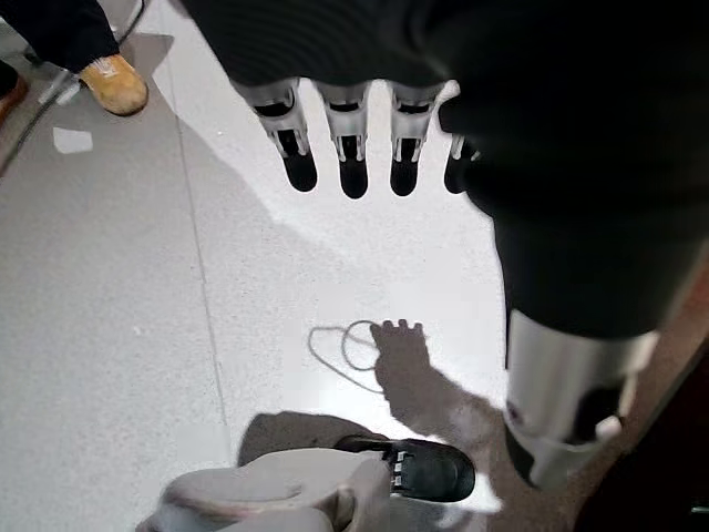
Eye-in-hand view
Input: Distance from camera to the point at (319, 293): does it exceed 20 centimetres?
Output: Yes
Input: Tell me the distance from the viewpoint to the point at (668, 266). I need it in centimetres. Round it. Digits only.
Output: 6
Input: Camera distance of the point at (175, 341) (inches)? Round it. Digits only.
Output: 22
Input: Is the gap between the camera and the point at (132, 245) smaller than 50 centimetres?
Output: No
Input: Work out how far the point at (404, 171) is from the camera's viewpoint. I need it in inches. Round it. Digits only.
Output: 6
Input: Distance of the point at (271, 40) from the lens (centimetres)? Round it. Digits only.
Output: 6
